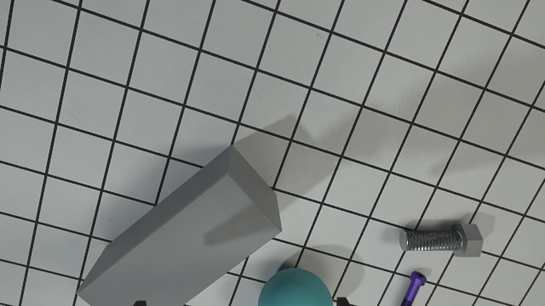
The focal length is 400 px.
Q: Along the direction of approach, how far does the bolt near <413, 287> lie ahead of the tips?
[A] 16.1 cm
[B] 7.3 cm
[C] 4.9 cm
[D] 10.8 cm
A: B
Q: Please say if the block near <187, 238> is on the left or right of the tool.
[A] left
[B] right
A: A
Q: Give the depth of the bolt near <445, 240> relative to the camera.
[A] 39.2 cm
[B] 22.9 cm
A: B
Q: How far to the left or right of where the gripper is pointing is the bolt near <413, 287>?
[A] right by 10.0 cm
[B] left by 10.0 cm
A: A
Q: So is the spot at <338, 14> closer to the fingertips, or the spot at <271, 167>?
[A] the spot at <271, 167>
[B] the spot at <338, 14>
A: A
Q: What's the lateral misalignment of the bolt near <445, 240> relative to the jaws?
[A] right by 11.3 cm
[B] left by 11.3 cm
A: A
